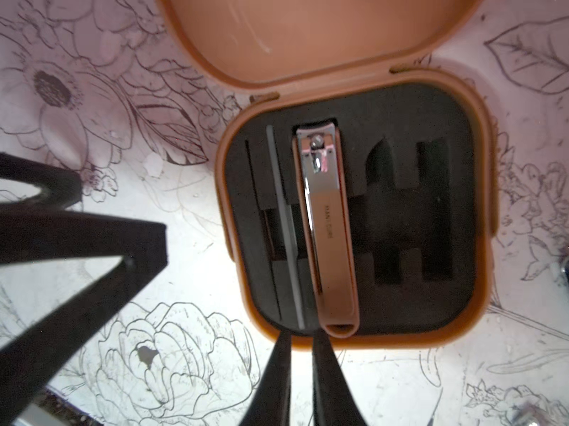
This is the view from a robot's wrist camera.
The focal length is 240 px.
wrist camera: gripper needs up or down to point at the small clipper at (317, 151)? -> up
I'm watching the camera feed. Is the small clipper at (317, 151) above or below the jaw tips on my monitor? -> above
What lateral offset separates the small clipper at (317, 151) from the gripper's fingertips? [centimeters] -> 0.5cm right
